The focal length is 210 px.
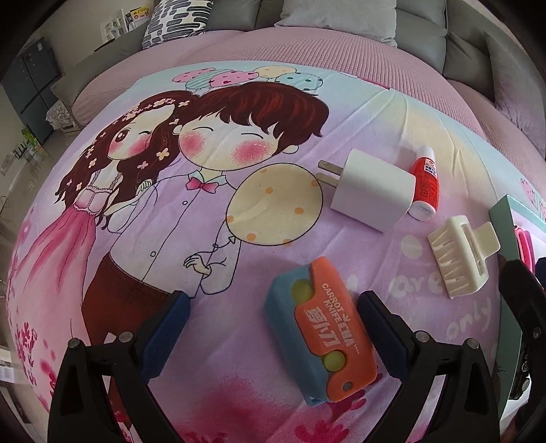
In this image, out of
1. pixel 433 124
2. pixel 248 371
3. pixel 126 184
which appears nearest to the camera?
pixel 248 371

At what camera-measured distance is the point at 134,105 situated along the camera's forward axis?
0.665ft

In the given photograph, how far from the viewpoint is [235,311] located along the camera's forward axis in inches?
4.22

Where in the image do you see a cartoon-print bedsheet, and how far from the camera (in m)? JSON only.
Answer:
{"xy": [143, 239], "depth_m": 0.128}

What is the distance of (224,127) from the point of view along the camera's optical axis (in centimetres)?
16.3

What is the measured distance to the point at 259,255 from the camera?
0.398 feet

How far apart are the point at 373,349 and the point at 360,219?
77 mm

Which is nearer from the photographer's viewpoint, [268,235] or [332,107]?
[268,235]

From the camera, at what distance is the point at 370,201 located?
10.5 cm

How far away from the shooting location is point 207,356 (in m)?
0.10

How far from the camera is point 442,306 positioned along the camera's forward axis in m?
0.10

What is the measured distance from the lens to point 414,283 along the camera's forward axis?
10.7cm

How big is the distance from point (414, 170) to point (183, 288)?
0.18 metres

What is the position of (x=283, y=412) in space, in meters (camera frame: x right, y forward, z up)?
(0.006, 0.080, -0.094)

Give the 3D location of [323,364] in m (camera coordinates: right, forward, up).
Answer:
(0.022, 0.075, -0.055)

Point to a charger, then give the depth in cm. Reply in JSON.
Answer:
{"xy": [372, 191], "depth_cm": 9.8}

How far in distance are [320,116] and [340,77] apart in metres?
0.12

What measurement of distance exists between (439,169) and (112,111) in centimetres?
43.7

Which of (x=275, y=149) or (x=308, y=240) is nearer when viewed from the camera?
(x=308, y=240)
